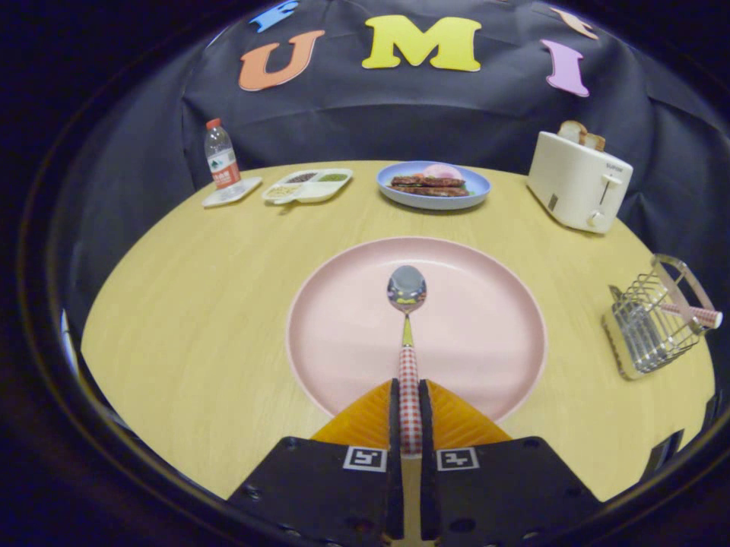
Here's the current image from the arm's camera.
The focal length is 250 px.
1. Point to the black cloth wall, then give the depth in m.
(411, 114), 0.541 m
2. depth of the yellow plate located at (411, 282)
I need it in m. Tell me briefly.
I can't tell, because I don't see any yellow plate.
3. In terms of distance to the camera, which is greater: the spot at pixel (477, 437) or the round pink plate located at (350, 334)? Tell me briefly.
It would be the round pink plate located at (350, 334).
